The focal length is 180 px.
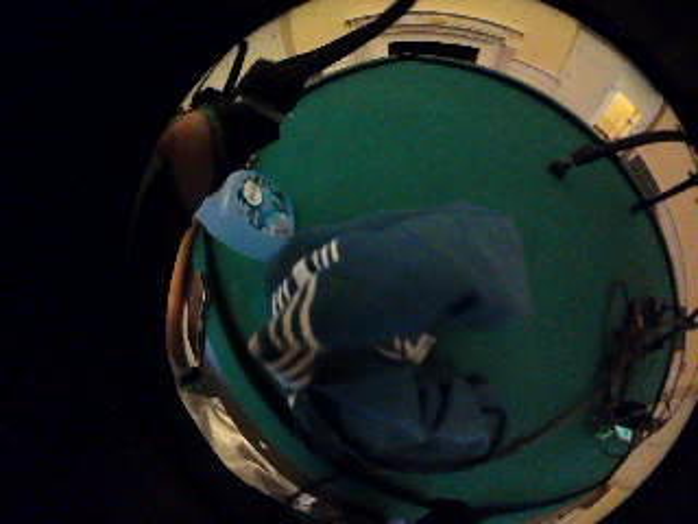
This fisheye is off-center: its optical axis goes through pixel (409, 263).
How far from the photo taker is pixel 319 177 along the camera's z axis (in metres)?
0.245

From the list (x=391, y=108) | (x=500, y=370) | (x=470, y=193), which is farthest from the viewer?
(x=391, y=108)

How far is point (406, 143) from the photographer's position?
10.35 inches

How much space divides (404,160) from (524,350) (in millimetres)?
312

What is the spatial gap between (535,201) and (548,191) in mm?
54

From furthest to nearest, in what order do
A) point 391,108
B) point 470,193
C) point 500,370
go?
point 391,108
point 470,193
point 500,370

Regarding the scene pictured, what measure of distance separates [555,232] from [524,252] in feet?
0.263

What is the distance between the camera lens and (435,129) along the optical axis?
10.81 inches

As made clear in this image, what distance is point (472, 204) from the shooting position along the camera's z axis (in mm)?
222

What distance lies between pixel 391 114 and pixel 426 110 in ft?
0.264

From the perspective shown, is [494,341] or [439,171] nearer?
[494,341]

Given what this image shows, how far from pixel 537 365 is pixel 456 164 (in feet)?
1.001

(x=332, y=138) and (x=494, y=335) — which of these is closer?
(x=494, y=335)

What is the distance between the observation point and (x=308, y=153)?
0.271m

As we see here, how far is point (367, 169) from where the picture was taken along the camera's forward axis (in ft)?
0.808

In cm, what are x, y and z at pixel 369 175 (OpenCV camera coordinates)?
(-5.9, -13.2, 24.2)

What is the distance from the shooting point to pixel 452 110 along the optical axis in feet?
0.995

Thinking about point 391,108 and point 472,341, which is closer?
point 472,341

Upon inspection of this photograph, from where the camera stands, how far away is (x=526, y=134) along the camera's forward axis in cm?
28.4

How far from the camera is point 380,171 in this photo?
0.244 metres

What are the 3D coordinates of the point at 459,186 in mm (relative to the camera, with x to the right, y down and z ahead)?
(70, -110, 231)

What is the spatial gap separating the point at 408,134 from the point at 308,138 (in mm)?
230

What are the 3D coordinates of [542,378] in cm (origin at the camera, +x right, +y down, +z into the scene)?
(16.8, 14.5, 15.2)
